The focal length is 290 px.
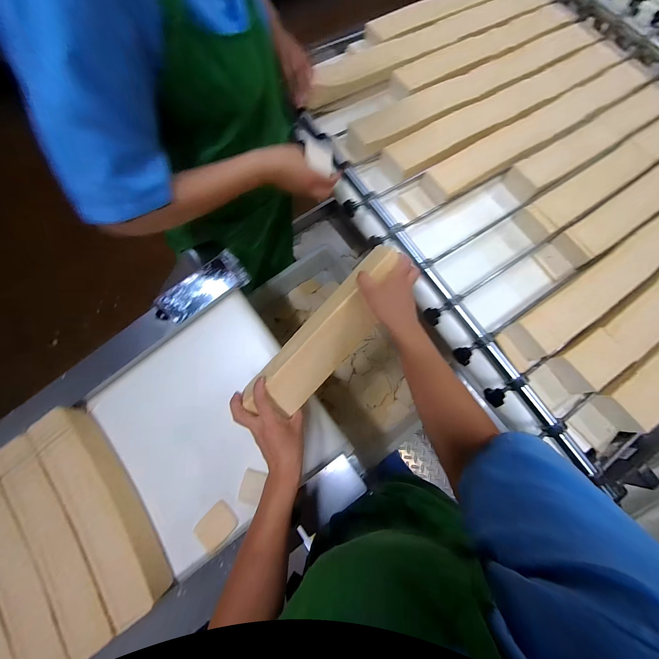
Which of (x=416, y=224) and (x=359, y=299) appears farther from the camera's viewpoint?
(x=416, y=224)

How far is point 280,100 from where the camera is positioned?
0.552 meters

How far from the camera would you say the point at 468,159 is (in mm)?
639

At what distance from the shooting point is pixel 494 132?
0.653 m

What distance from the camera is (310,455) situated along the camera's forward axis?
53.8 centimetres

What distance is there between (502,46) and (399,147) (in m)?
0.447

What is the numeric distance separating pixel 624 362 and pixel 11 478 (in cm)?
112.7

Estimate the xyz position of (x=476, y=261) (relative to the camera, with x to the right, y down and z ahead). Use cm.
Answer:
(32.0, -14.8, 62.1)

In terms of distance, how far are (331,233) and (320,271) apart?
0.710 meters

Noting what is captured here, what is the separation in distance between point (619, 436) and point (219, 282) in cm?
81.9

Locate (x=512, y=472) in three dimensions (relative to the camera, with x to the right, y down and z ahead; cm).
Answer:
(17.3, 13.5, 26.9)

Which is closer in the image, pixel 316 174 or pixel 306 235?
pixel 316 174

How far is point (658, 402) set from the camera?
1.600ft

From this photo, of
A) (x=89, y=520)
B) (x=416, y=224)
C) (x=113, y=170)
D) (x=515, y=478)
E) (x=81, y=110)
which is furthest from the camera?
(x=416, y=224)

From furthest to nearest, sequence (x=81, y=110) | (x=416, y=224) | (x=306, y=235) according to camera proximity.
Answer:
1. (x=306, y=235)
2. (x=416, y=224)
3. (x=81, y=110)

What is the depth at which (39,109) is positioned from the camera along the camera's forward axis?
0.299 m

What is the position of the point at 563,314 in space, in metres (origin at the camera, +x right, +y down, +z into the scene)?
(0.431, -0.028, 0.527)

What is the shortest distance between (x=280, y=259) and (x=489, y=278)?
0.624 m

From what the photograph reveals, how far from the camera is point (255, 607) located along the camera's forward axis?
0.345 m

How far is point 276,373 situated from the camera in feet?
1.479

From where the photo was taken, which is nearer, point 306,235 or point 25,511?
point 25,511

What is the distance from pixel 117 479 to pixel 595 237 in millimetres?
1034

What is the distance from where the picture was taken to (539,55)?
29.05 inches
